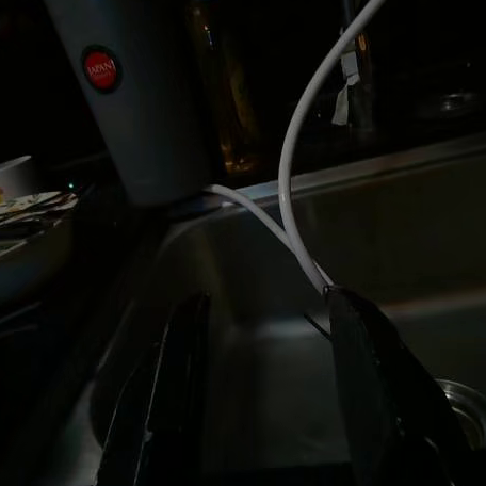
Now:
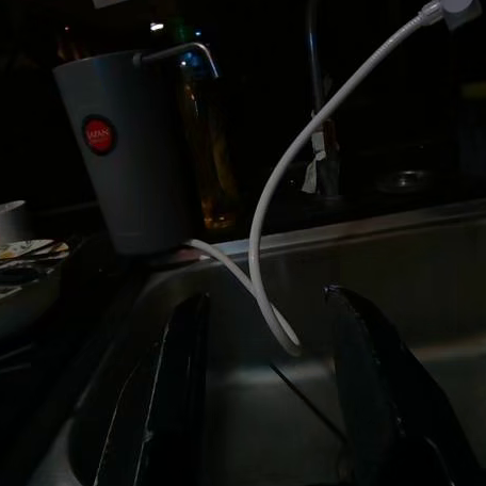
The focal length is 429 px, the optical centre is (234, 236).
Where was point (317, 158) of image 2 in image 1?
[348, 83]
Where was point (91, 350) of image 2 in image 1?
[109, 307]
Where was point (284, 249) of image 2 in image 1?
[314, 190]
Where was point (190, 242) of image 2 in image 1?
[210, 188]
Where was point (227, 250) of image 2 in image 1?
[252, 195]
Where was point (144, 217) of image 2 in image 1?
[158, 162]
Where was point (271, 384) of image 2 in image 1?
[305, 336]
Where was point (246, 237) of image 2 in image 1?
[272, 179]
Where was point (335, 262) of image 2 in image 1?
[372, 201]
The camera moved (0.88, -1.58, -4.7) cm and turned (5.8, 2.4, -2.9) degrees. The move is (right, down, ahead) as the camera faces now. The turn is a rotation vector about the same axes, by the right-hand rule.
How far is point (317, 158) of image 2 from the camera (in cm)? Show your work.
Match in image 1: (348, 83)
Lens distortion: small
Without the rotation = (348, 83) rotated by (-5.8, -2.4, 2.9) degrees = (332, 137)
Parallax in y = 137 - 158 = -21 px
Pixels from centre = 137 - 236 = -99 px
Depth = (focal length × move down - pixels from centre × move ahead) / parallax = (429 × (-1.58) - (-99) × (-4.7)) / (-21) = (-677.82 - 465.3) / (-21) = -1143.12 / (-21) = 54.4 cm
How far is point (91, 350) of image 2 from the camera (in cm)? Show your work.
Match in image 1: (109, 307)
Lens distortion: small
Without the rotation = (109, 307) rotated by (-5.8, -2.4, 2.9) degrees = (82, 347)
Parallax in x = 82 - 91 = -9 px, too small to triangulate
Depth ≈ 38.7 cm
